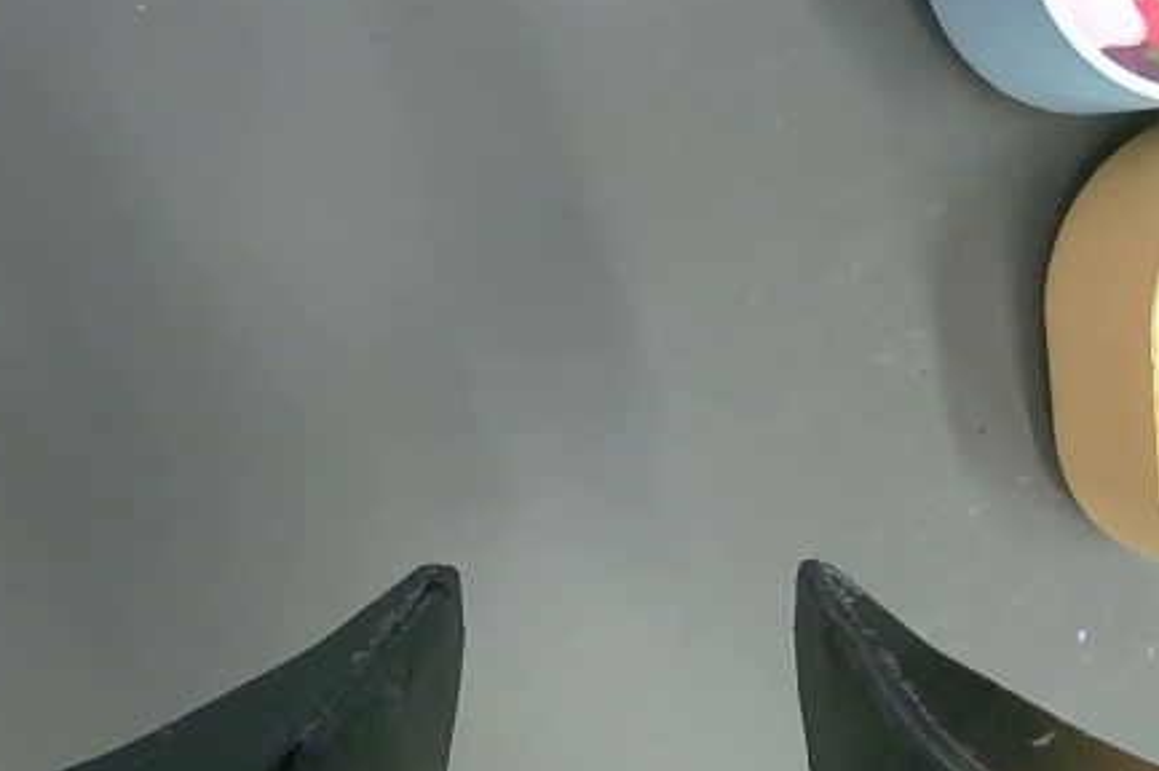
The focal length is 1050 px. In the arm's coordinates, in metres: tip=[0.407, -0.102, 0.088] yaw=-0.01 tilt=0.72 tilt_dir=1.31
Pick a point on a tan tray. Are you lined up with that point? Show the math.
Tan tray: pixel (1125, 228)
Spot straight below the gripper: (558, 493)
Gap right in the image ≈ 0.105 m
Gap up in the image ≈ 0.052 m
Image right, in the arm's axes = (cos(yaw), sin(yaw)) = (cos(-0.01), sin(-0.01)) = (1.000, -0.010)
Image up, in the arm's axes = (-sin(yaw), cos(yaw)) = (0.010, 1.000)
Move = gap right * image right + gap up * image up = 0.105 * (1.000, -0.010) + 0.052 * (0.010, 1.000) = (0.106, 0.051) m
Target = tip + move = (0.407, -0.102) + (0.106, 0.051) = (0.513, -0.051) m
Length of the move = sqrt(0.106^2 + 0.051^2) = 0.118 m
Lined up (within 0.02 m)? 0.118 >= 0.02, so no
